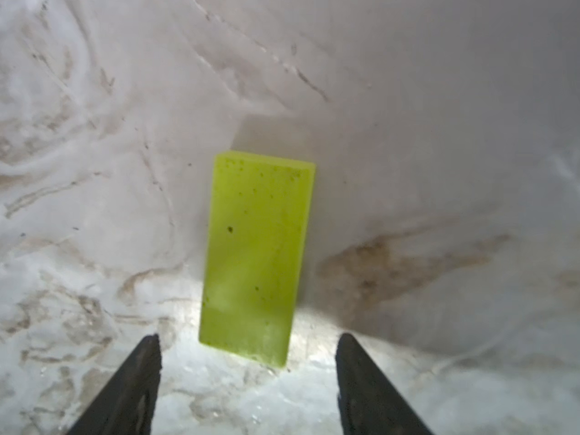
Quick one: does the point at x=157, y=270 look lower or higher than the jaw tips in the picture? higher
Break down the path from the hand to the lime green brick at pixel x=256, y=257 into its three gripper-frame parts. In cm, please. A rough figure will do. 0 cm to the right; 3 cm up; 1 cm forward
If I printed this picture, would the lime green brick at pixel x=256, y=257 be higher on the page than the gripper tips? yes
